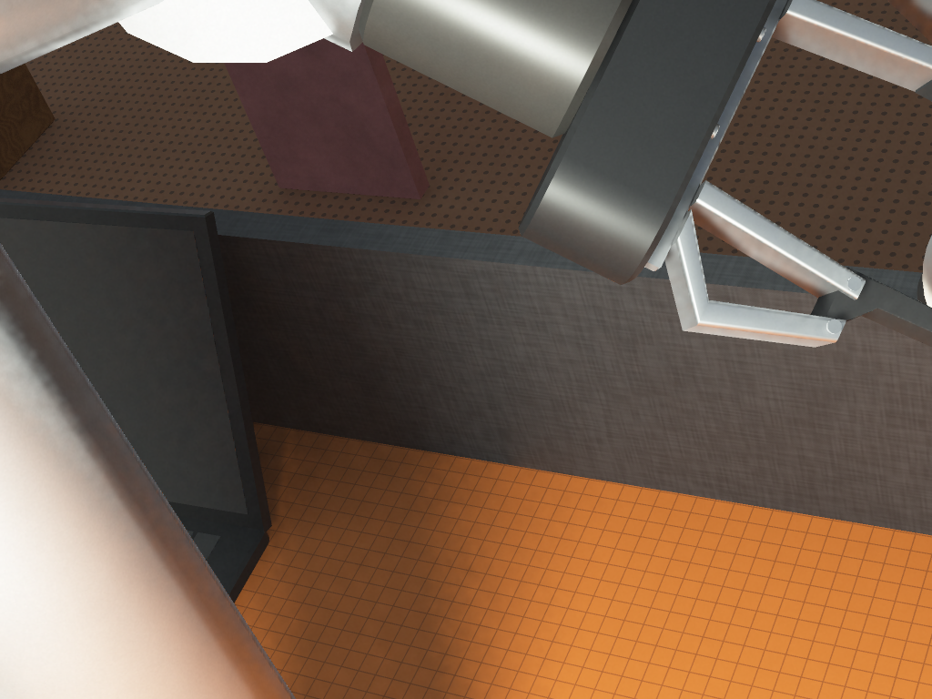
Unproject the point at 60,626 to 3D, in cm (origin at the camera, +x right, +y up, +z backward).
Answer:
(-10.8, -7.4, -41.9)

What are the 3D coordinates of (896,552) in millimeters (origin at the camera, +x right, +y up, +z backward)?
(215, -101, -786)

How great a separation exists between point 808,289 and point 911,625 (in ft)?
0.982

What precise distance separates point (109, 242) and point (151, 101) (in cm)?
200.6

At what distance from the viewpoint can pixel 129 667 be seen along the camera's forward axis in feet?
1.446

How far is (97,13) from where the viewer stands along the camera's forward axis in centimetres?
42.3

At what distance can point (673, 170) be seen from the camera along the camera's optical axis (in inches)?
18.77

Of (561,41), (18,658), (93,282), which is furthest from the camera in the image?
(93,282)

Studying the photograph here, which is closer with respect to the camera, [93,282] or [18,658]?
[18,658]

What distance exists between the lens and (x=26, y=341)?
391 millimetres

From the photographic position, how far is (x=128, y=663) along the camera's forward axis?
1.444 feet

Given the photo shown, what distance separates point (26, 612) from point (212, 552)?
0.485m

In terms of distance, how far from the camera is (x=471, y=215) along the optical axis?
231.0 centimetres

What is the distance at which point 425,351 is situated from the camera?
33.57 inches

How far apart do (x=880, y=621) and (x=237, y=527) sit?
14.29 inches

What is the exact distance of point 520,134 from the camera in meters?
2.423

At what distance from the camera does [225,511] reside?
35.59 inches

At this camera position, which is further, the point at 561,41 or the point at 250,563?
the point at 250,563

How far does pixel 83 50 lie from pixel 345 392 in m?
2.264

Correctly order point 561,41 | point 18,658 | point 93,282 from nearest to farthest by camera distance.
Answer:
point 18,658
point 561,41
point 93,282

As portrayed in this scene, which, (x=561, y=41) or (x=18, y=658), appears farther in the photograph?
(x=561, y=41)

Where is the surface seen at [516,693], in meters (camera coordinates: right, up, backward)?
(0.025, -0.172, -0.785)

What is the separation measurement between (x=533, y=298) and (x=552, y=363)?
46mm
